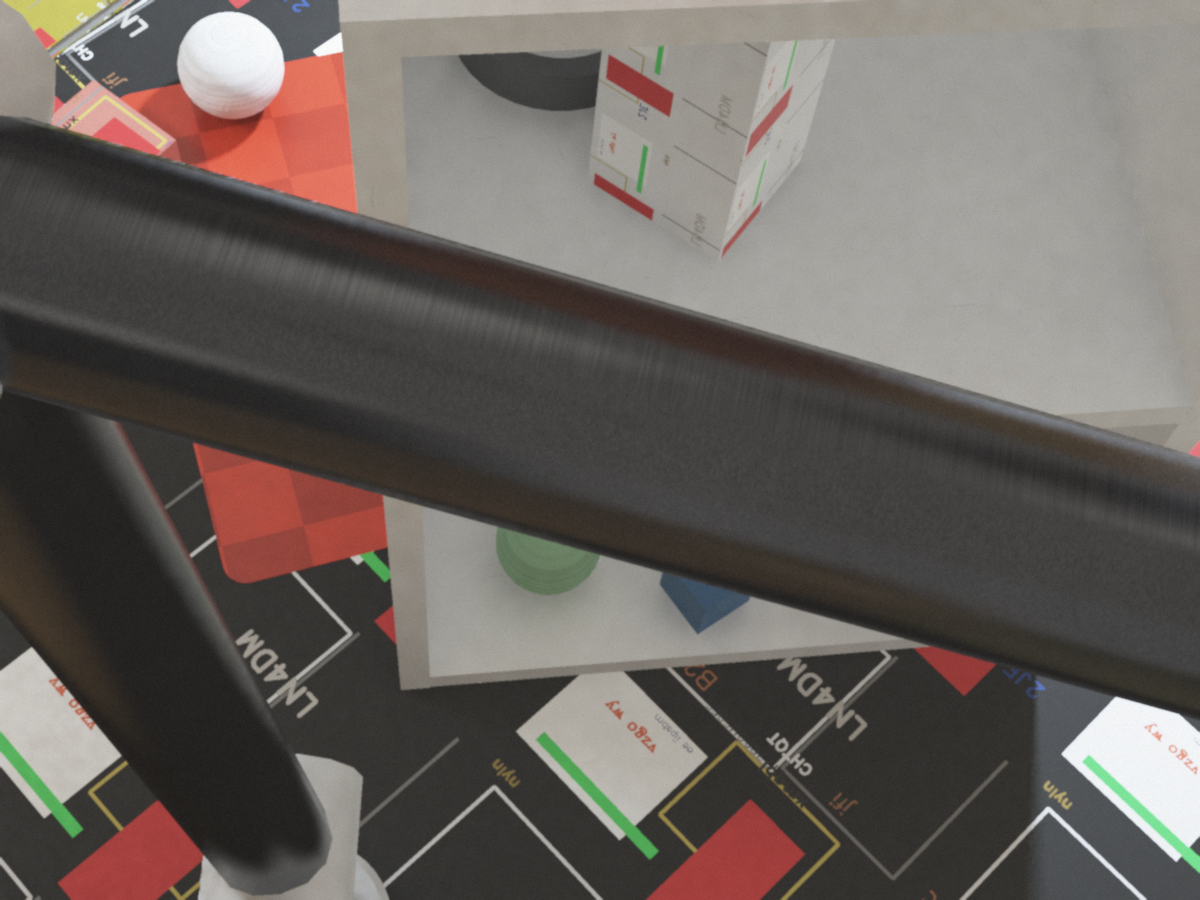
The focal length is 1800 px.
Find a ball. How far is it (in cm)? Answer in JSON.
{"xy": [230, 65], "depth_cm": 107.1}
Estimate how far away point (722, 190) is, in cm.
72.4
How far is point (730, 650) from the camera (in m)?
0.973
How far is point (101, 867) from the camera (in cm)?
91.4
